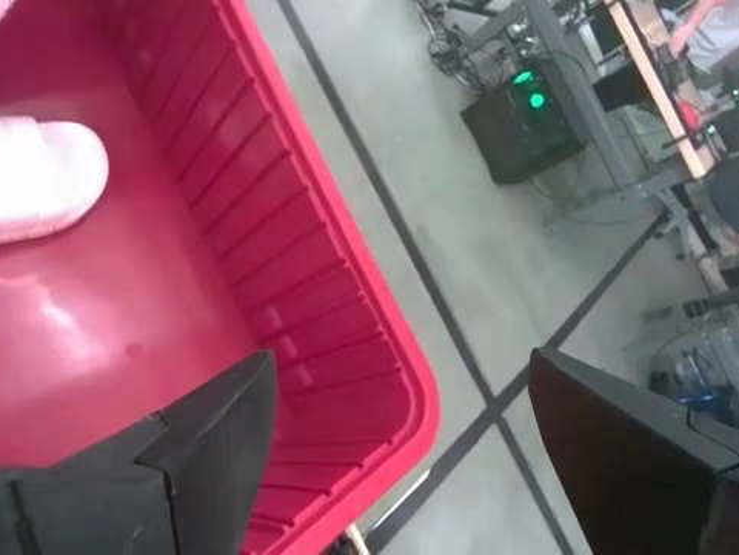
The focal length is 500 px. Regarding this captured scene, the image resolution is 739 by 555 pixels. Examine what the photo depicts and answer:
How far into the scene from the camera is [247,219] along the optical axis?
0.48m

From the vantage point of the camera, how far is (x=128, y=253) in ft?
1.59

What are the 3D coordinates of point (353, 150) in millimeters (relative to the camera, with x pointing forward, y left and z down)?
(2159, 71, -546)

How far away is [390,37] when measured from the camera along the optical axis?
2606 mm

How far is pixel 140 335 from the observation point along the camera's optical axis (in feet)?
1.54

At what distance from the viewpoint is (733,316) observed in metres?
2.98

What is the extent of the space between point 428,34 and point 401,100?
26.19 inches

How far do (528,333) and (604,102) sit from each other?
1.26 m

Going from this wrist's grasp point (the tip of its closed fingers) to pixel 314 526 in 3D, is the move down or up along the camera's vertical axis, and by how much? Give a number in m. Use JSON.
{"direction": "down", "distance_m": 0.133}

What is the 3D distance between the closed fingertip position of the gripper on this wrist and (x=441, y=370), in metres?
2.01

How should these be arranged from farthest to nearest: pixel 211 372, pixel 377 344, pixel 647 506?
pixel 211 372 → pixel 377 344 → pixel 647 506

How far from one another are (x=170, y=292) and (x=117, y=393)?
0.11m

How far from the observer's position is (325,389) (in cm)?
48.0

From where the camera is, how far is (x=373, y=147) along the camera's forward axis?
7.362ft

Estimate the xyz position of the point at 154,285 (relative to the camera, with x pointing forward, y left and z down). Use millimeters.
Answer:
(490, 213, 8)

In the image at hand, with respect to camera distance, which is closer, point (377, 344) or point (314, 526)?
point (314, 526)

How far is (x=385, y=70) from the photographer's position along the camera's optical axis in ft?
8.16

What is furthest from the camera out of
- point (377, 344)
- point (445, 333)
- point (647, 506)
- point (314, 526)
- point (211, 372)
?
point (445, 333)

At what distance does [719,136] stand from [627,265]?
1175 millimetres

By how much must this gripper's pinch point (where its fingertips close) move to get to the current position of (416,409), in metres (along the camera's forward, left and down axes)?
(0.282, -0.029, 0.084)

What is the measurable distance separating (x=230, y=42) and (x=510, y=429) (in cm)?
215.3

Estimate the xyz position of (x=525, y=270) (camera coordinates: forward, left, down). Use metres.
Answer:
(2.701, -0.835, -0.037)

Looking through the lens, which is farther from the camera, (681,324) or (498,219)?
(681,324)

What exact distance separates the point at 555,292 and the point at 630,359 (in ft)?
2.58

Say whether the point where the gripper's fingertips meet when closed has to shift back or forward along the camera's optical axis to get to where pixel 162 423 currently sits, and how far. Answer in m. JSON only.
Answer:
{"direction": "back", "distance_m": 0.040}

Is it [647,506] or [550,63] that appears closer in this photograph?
[647,506]

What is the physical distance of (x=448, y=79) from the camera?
2844 millimetres
